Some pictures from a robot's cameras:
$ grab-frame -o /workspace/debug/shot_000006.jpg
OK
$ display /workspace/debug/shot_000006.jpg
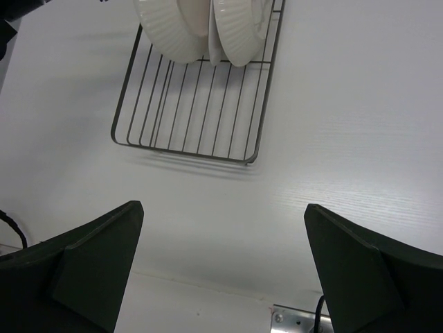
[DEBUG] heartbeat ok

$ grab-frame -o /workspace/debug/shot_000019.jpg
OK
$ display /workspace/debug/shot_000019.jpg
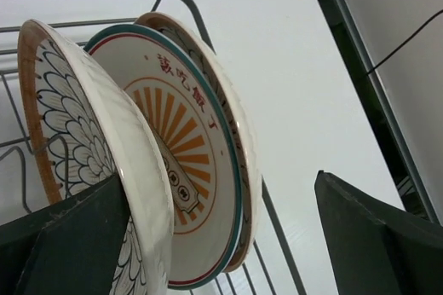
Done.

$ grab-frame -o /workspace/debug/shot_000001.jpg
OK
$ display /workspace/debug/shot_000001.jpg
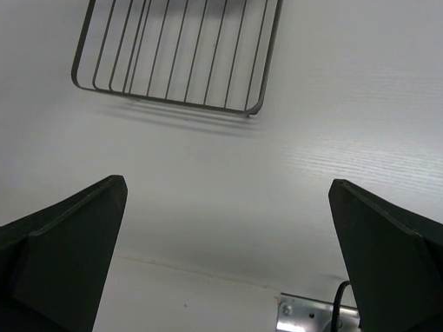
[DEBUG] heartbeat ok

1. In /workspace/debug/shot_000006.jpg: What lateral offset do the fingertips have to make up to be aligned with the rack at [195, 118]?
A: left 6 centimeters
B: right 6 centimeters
A: left 6 centimeters
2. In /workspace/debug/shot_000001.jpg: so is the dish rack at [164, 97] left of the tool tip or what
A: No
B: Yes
B: Yes
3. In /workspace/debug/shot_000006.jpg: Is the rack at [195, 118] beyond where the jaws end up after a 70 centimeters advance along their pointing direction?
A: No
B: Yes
A: No
